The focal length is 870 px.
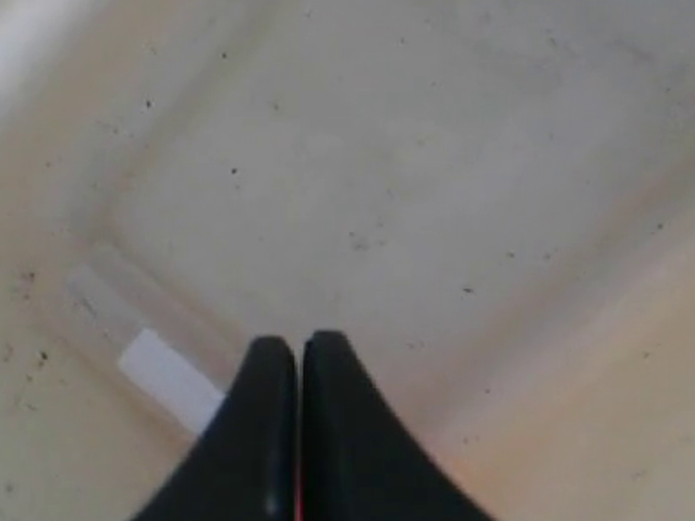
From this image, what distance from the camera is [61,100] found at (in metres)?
0.23

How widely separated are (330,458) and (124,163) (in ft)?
0.57

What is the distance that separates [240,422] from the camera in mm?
93

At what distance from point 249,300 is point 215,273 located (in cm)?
1.2

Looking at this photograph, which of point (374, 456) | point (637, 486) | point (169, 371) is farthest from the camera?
point (169, 371)

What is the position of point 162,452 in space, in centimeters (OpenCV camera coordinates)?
(-5.3, 5.4, 25.2)

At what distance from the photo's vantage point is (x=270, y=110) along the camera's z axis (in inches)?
9.34

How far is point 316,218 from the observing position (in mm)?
246

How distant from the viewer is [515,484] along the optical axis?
25.0cm

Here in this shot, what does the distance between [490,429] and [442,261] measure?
0.05m

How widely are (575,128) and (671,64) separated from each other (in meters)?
0.03

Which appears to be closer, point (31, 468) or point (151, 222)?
point (31, 468)

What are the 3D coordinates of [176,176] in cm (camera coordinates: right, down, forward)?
(-4.9, -2.4, 24.5)

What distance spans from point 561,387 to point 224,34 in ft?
0.44

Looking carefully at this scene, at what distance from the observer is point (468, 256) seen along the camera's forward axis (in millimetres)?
246

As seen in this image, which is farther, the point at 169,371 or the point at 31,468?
the point at 169,371

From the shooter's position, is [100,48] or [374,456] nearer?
[374,456]

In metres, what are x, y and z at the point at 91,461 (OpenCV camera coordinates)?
(-0.068, 0.053, 0.236)

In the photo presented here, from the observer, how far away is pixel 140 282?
0.25 meters

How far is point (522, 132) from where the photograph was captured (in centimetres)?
23.5

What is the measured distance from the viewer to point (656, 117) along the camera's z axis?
0.758 ft

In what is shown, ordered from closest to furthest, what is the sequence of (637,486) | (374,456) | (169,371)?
1. (374,456)
2. (637,486)
3. (169,371)

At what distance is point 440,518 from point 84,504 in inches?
6.47
